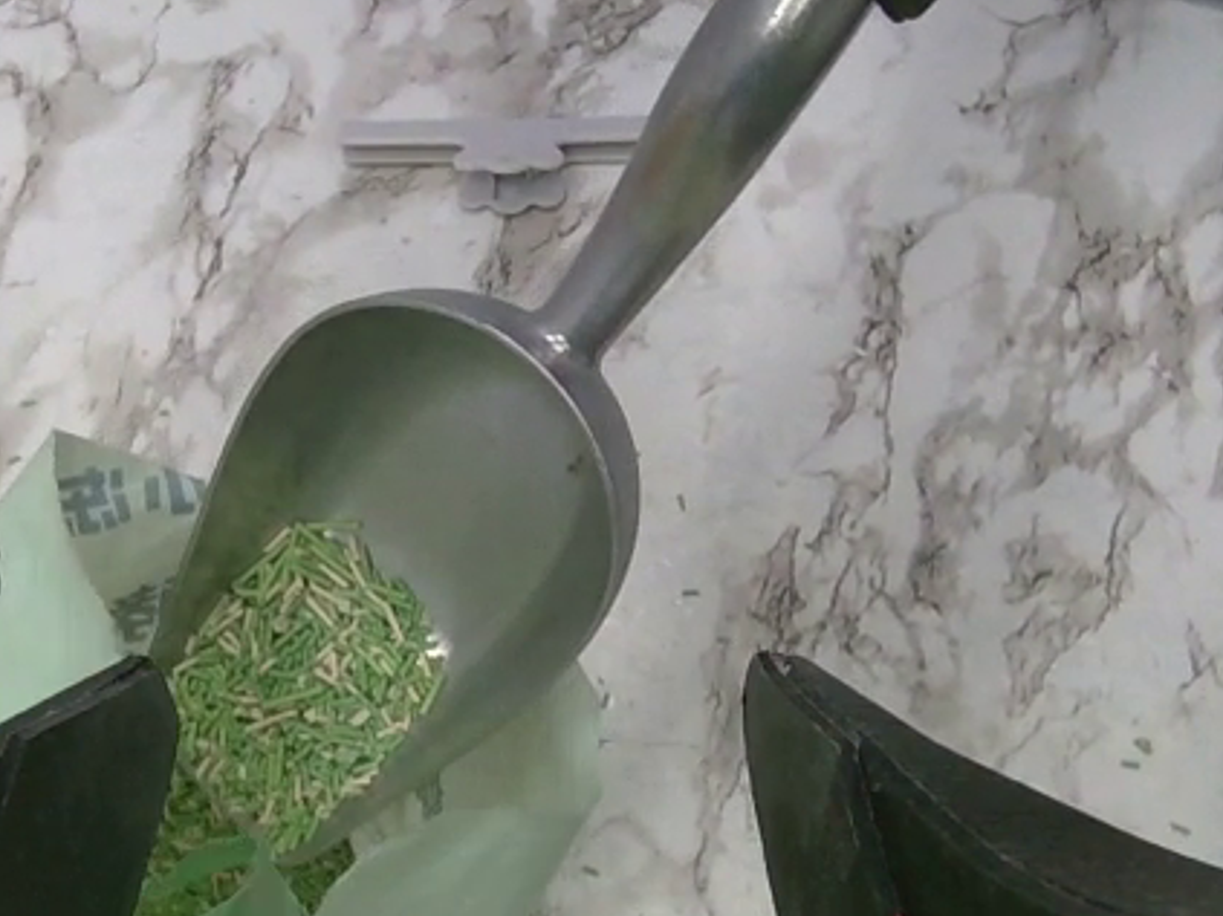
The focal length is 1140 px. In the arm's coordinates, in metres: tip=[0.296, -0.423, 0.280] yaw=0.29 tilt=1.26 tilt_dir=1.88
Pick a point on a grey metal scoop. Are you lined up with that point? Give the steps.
Grey metal scoop: at (452, 423)
Spot straight below the gripper: (545, 880)
Error right in the picture: about -0.005 m
Error up in the picture: about 0.057 m
Picture right, in the arm's axes = (cos(yaw), sin(yaw)) = (cos(0.29), sin(0.29)) = (0.958, 0.286)
Picture up, in the arm's axes = (-sin(yaw), cos(yaw)) = (-0.286, 0.958)
Move = error right * picture right + error up * picture up = -0.005 * (0.958, 0.286) + 0.057 * (-0.286, 0.958) = (-0.021, 0.053) m
Goal = tip + move = (0.296, -0.423) + (-0.021, 0.053) = (0.275, -0.370) m
Distance to move = sqrt((-0.021)^2 + 0.053^2) = 0.057 m
Lined up (within 0.02 m)? 0.057 >= 0.02, so no
